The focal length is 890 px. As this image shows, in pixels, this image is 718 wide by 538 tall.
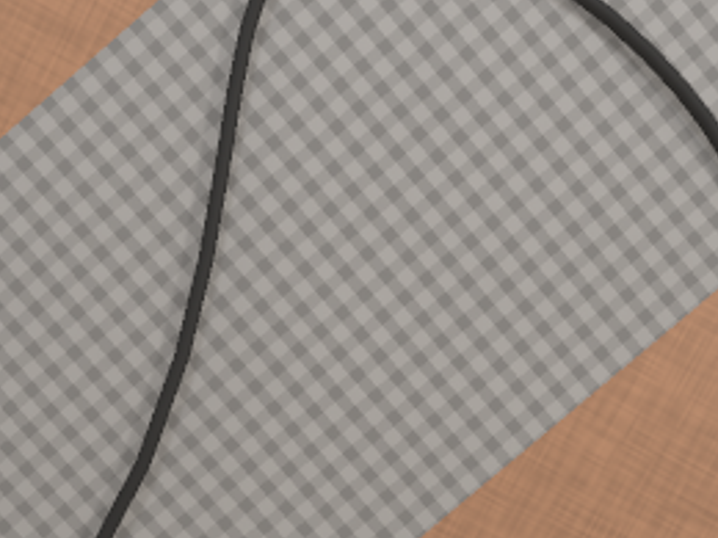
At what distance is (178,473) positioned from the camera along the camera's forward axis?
0.373 metres

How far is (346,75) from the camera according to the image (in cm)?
37.7

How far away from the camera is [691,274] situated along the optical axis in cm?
38.7

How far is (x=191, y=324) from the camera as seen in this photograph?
366 millimetres

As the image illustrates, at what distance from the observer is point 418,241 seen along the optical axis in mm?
379

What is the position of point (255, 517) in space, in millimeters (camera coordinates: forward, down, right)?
(375, 107, -45)

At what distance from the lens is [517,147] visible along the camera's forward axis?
0.382 meters

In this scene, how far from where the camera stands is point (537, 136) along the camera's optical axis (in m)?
0.382

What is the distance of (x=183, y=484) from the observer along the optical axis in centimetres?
37.3

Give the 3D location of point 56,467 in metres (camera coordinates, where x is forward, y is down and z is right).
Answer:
(0.369, 0.085, -0.130)

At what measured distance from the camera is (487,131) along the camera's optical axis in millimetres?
381
